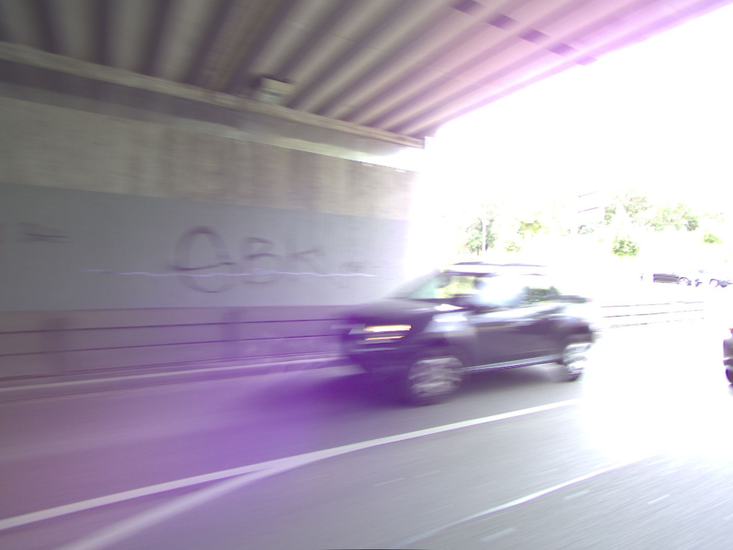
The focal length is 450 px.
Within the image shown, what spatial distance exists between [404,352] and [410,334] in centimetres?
22

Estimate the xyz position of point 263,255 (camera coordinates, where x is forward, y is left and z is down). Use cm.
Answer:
(942, 212, -38)

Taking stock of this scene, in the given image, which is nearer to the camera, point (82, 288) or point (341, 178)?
point (82, 288)

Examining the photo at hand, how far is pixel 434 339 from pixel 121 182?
20.6 feet

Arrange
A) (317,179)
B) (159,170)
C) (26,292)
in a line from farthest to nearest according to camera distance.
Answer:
(317,179), (159,170), (26,292)

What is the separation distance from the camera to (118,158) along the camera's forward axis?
8044 millimetres

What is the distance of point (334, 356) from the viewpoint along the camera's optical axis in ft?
23.6

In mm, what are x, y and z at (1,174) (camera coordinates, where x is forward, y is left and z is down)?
(7271, 5731, -1508)

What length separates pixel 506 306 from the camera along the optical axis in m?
5.73

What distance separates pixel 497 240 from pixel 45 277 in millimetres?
72526

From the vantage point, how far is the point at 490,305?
5717mm

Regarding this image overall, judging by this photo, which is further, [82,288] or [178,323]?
[82,288]

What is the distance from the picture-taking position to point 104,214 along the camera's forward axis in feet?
26.2

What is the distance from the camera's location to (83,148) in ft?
25.6

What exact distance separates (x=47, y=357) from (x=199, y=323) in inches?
69.9

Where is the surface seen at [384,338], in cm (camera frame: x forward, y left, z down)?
(576, -23, 78)

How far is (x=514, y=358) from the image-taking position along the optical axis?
593 cm

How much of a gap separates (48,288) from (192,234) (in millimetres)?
2422

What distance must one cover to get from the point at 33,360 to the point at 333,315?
401cm

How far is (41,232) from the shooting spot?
7.53 metres

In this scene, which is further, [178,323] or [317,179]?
[317,179]

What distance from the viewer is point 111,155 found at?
26.3 feet

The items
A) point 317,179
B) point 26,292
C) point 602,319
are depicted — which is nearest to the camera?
point 602,319
